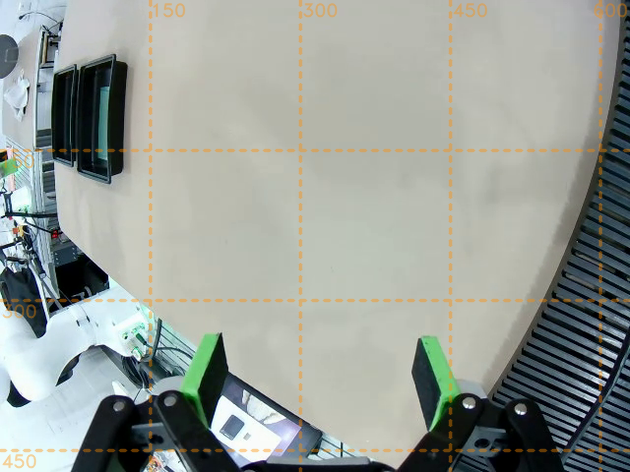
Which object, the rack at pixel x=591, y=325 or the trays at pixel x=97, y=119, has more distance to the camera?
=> the trays
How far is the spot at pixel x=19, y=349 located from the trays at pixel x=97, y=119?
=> 51.1cm
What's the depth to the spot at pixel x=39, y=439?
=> 204.5cm
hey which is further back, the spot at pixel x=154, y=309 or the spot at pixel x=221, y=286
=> the spot at pixel x=154, y=309
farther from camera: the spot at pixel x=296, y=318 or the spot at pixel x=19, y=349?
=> the spot at pixel x=19, y=349
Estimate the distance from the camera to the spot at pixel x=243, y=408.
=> 61.9cm
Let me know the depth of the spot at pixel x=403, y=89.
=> 23.4cm
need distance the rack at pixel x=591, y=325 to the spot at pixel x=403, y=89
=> 21.5cm
